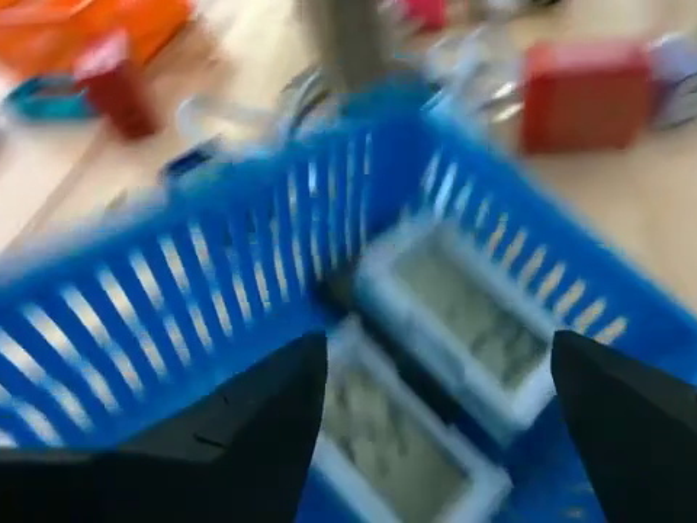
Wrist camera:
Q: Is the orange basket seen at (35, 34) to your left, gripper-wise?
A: Yep.
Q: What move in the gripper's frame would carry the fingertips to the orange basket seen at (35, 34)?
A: Left 25.1 centimetres, up 9.4 centimetres, forward 24.4 centimetres.
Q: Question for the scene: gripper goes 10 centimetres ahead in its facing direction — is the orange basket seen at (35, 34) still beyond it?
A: Yep.
